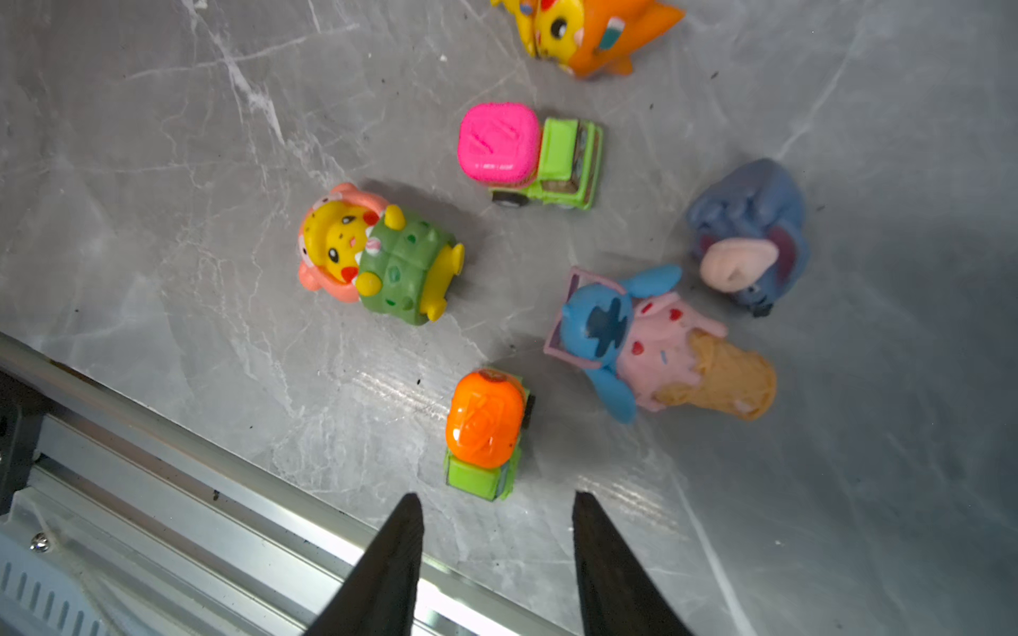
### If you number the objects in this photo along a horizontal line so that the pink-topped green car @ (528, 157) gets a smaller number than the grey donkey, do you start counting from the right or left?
left

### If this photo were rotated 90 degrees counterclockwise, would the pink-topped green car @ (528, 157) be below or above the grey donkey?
below

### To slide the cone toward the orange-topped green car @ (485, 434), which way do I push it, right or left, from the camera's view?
left

